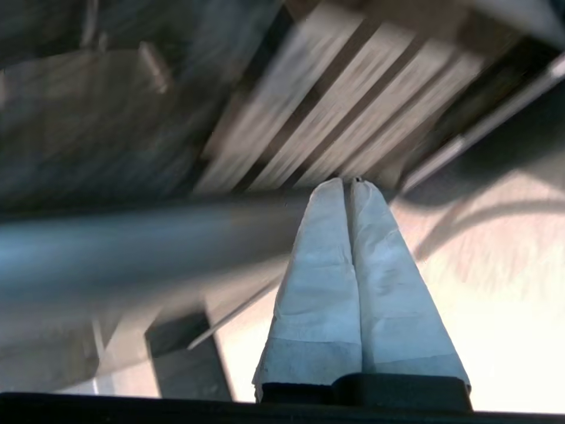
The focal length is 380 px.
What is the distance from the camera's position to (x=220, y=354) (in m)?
0.47

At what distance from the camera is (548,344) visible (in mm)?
181

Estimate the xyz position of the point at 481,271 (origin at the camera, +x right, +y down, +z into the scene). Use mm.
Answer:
(111, 33, 205)

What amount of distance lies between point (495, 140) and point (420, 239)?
7.7cm

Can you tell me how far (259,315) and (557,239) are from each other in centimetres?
29.1

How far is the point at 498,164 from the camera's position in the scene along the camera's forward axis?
18.7 centimetres

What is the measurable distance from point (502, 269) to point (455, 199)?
45mm

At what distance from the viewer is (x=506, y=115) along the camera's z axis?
6.67 inches

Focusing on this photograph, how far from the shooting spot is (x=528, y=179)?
0.593ft

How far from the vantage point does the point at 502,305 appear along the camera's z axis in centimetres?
19.7

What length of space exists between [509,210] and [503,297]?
4.7 centimetres

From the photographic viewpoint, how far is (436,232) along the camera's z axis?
225mm

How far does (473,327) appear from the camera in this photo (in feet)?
0.69

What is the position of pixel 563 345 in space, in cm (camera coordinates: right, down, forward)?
(13.7, 6.5, 17.5)

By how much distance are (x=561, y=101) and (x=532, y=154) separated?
27 mm

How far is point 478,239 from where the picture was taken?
20.5cm

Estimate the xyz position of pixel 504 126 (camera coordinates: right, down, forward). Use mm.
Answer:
(107, -41, 175)

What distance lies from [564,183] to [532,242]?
1.29 inches
